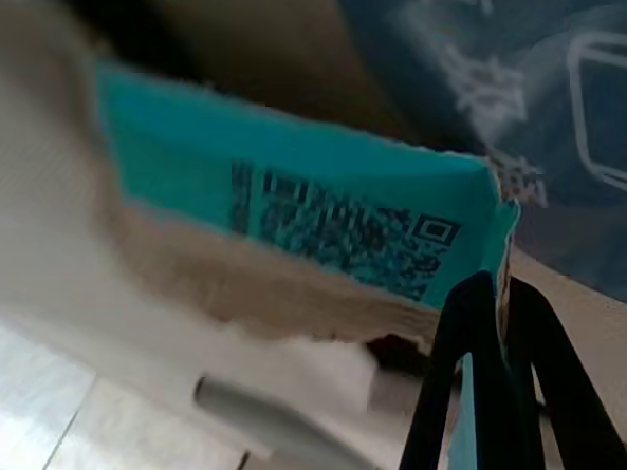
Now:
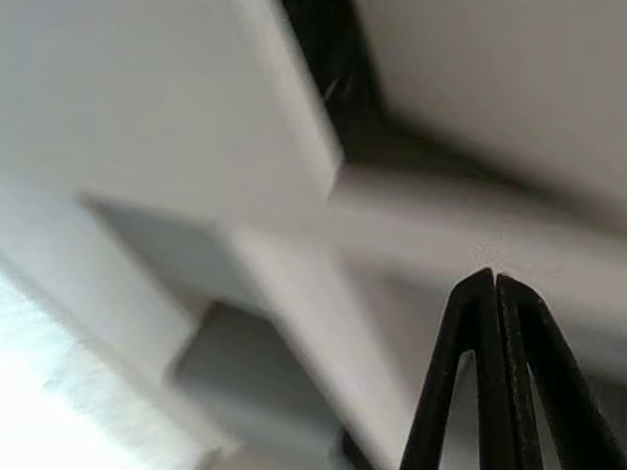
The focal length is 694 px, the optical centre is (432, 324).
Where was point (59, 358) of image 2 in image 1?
[78, 396]
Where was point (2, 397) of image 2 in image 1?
[23, 443]
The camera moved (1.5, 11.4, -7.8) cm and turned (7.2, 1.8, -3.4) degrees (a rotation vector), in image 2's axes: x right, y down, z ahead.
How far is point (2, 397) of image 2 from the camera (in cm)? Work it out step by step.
In image 1: (23, 443)
Lens distortion: small
Corrected for the turn = (23, 443) rotated by (-7.2, -1.8, 3.4) degrees = (-29, 512)
Parallax in y = 512 - 397 = 115 px
Pixels from centre = 512 - 324 = 188 px
Depth = (focal length × move down - pixels from centre × move ahead) / parallax = (694 × 11.4 - 188 × (-7.8)) / 115 = (7911.6 - (-1466.4)) / 115 = 9378 / 115 = 81.5 cm
